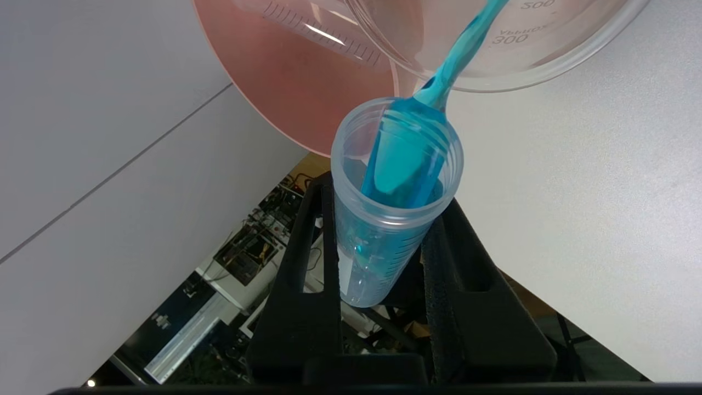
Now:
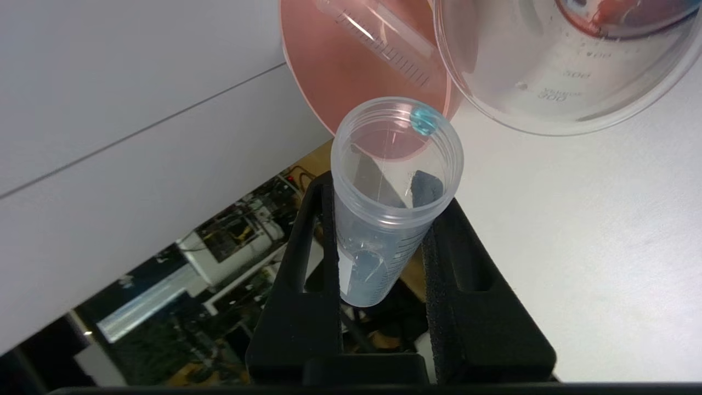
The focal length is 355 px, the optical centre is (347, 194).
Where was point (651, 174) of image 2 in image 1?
[662, 104]
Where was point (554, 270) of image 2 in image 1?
[574, 234]
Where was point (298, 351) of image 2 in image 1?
on the gripper
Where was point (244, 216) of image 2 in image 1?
[260, 235]
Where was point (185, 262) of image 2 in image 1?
[214, 292]
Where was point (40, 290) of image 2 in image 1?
[49, 365]
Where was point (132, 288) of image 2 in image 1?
[170, 328]
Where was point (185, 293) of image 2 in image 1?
[220, 322]
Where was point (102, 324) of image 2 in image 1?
[148, 368]
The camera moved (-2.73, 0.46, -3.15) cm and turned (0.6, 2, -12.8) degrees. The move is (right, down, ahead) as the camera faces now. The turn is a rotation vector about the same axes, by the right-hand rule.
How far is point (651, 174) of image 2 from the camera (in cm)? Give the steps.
In image 1: (662, 104)
Lens distortion: small
Without the rotation = (662, 104) rotated by (-0.6, -2, 12.8) degrees = (651, 179)
Disparity in y = 179 - 174 = 5 px, too small to triangulate
Estimated depth: about 21.0 cm
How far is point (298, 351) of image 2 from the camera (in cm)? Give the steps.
In image 1: it moves with the camera, so can't triangulate
Estimated depth: about 6.8 cm
